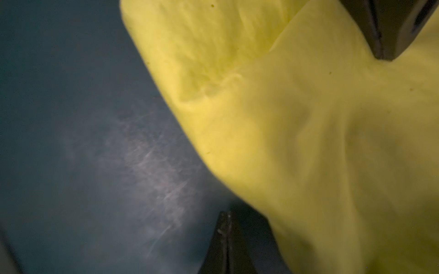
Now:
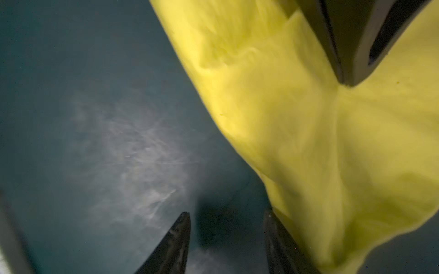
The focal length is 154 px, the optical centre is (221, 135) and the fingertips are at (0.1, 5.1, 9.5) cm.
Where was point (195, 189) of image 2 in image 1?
[192, 223]
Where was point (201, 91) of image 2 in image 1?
[184, 127]
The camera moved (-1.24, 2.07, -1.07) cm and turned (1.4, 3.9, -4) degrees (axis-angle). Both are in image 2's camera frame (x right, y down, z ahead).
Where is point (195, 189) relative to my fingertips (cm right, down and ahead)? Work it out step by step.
Match in image 1: (192, 223)
Lens distortion: small
Without the rotation = (192, 223) rotated by (-1.4, -3.9, 4) degrees = (174, 227)
Shift in y = 227 - 189 = 38 px
Pixels from centre = 227 - 135 = 92 px
Depth = (focal length × move down - pixels from centre × move ahead) / shift = (154 × 2.07 - 92 × (-1.07)) / 38 = (318.78 - (-98.44)) / 38 = 417.22 / 38 = 11.0 cm
Right of the camera ≈ -1.9 cm
Down from the camera ≈ 3.6 cm
Offset = (right, down, depth) - fingertips = (-1.9, 3.6, 11.0) - (0.1, 5.1, 9.5) = (-2.0, -1.5, 1.5) cm
Would closing now pinch that exact spot? no
